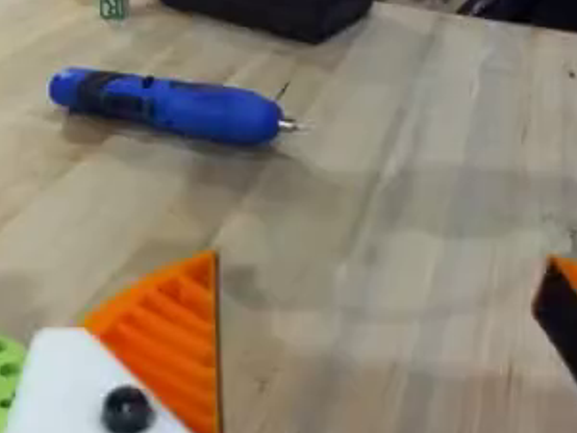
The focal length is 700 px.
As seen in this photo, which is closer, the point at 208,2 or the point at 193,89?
the point at 193,89

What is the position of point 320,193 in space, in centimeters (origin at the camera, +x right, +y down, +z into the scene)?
(2.4, -1.8, 54.5)

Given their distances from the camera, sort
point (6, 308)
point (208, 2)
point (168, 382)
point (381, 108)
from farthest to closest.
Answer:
point (208, 2) → point (381, 108) → point (6, 308) → point (168, 382)

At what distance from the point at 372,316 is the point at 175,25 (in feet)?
1.743

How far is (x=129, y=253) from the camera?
1.502 feet

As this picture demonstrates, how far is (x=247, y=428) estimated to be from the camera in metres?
0.349

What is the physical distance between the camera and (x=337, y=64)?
0.770 m

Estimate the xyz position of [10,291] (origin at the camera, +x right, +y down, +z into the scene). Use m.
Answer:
(-0.171, 0.046, 0.414)

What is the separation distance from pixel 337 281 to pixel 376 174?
0.150m

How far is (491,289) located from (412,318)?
66 millimetres

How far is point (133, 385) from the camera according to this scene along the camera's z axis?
5.31 inches

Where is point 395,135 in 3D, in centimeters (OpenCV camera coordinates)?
(9.4, -7.1, 63.9)

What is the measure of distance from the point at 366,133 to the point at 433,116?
0.271 ft

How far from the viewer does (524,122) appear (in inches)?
27.02

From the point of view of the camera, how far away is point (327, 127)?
2.106 ft

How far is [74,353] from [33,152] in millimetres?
454

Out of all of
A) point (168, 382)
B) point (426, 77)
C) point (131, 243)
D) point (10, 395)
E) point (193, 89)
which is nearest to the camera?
point (168, 382)

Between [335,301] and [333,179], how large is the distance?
148 millimetres

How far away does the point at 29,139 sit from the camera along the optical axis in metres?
0.575

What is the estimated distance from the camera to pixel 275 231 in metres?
0.496

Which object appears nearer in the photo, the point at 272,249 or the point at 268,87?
the point at 272,249

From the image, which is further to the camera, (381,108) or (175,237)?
(381,108)

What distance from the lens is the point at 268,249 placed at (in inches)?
18.81
